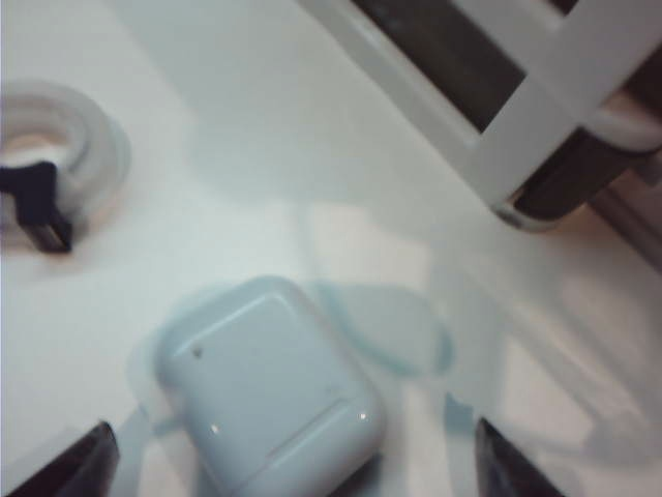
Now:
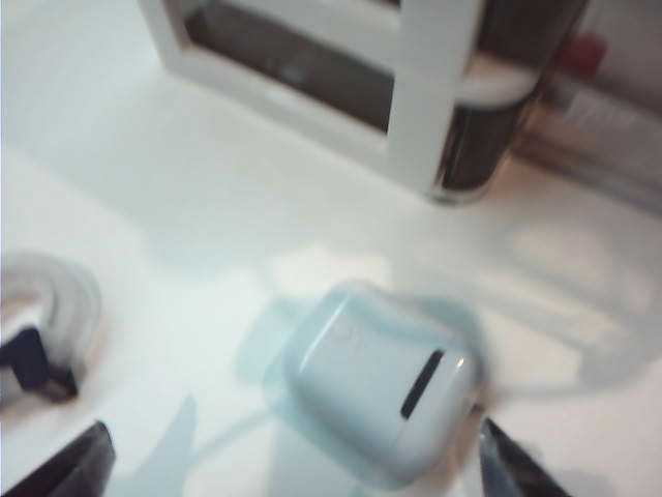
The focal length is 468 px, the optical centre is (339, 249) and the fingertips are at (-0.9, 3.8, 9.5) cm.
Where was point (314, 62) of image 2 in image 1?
[433, 28]
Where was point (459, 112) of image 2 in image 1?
[576, 139]
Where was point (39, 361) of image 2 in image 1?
[45, 203]
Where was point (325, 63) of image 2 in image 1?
[445, 34]
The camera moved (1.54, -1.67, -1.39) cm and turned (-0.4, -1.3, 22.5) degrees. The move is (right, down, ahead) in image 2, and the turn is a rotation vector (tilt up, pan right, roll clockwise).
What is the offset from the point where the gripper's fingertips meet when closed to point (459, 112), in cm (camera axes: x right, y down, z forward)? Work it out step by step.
Match in image 1: (576, 139)
Lens distortion: small
Without the rotation = (576, 139) rotated by (0.4, 1.3, -22.5) degrees = (528, 49)
Disparity in x = 528 - 459 = 69 px
Pixels from centre = 528 - 339 = 189 px
Depth = (focal length * move right - pixels from centre * move ahead) / disparity = (468 * 1.54 - 189 * (-1.39)) / 69 = (720.72 - (-262.71)) / 69 = 983.43 / 69 = 14.3 cm
Right of the camera = (x - centre x) * depth / focal length = (459 - 339) * 14.3 / 468 = 3.7 cm
Down from the camera = (y - centre y) * depth / focal length = (112 - 249) * 14.3 / 468 = -4.2 cm
From the fingertips = (right, down, depth) - fingertips = (3.7, -4.2, 14.3) - (-0.9, 3.8, 9.5) = (4.6, -8.0, 4.8) cm
Is that point where the fingertips would close? no
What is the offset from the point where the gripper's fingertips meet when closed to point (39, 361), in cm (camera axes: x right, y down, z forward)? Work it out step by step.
Match in image 1: (45, 203)
Lens distortion: small
Without the rotation = (45, 203) rotated by (0.4, 1.3, -22.5) degrees = (63, 313)
Disparity in y = 313 - 361 = -48 px
Pixels from centre = 313 - 249 = 64 px
Depth = (focal length * move down - pixels from centre * move ahead) / disparity = (468 * (-1.67) - 64 * (-1.39)) / (-48) = (-781.56 - (-88.96)) / (-48) = -692.6 / (-48) = 14.4 cm
Right of the camera = (x - centre x) * depth / focal length = (39 - 339) * 14.4 / 468 = -9.2 cm
Down from the camera = (y - centre y) * depth / focal length = (361 - 249) * 14.4 / 468 = 3.4 cm
From the fingertips = (right, down, depth) - fingertips = (-9.2, 3.4, 14.4) - (-0.9, 3.8, 9.5) = (-8.3, -0.4, 4.9) cm
Is that point where the fingertips would close? no
